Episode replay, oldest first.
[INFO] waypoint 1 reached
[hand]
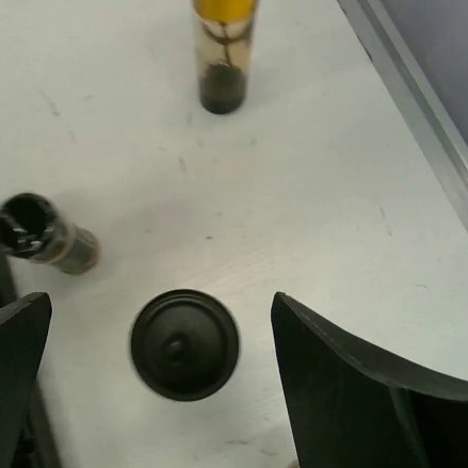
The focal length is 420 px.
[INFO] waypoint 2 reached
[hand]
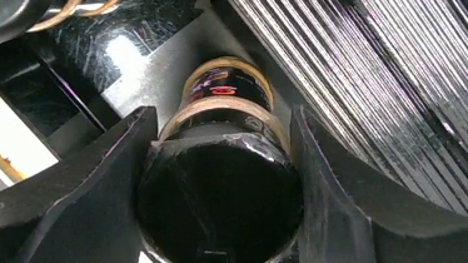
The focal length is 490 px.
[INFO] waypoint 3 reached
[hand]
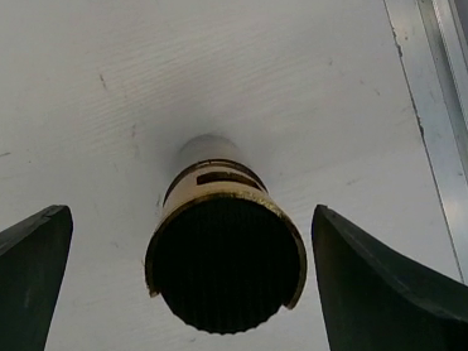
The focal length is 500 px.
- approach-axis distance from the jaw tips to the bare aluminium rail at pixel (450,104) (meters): 0.143
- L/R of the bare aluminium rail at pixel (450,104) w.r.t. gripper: right
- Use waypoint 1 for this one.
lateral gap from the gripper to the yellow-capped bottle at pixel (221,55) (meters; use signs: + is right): 0.037
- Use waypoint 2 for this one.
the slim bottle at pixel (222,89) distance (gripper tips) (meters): 0.023
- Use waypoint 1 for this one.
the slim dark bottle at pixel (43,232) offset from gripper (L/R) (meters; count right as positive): -0.075
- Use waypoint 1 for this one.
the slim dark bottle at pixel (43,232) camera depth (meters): 0.253
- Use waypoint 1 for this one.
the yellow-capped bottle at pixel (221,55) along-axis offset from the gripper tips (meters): 0.215
